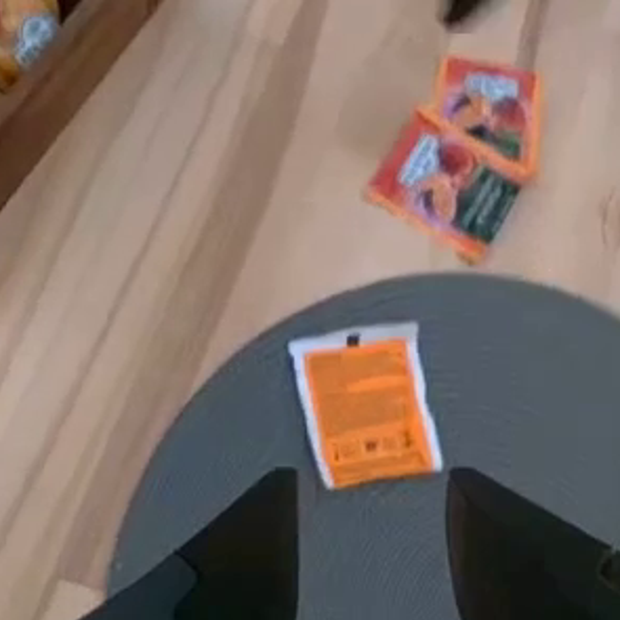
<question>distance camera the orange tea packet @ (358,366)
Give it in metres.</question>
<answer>about 0.350 m</answer>
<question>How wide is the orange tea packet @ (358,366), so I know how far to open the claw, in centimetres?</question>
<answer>about 6.3 cm</answer>
